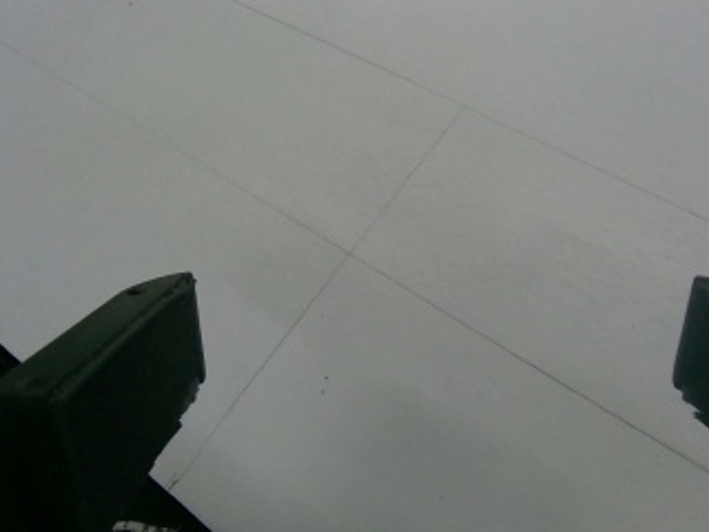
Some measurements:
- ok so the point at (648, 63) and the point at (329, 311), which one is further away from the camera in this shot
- The point at (648, 63) lies farther out.
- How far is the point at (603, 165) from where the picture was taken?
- About 20.5 centimeters from the camera.
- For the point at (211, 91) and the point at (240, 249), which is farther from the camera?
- My answer is the point at (211, 91).
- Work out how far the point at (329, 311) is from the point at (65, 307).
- Around 11.2 centimeters.
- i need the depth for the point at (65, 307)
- It's 21.0 centimeters away.
